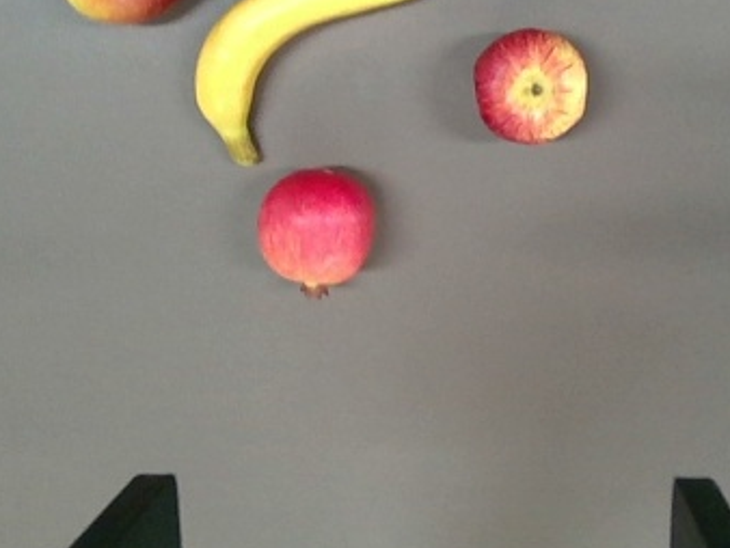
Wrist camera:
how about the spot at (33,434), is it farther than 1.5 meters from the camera No.
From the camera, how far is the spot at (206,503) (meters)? The spot at (206,503) sits about 0.701 meters away.
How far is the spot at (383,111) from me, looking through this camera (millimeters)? 581 millimeters or so.
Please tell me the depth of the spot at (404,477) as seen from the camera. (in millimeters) I'd estimate 670 millimeters.
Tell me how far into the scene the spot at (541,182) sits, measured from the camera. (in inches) About 22.9 inches.
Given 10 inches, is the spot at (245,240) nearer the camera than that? No.
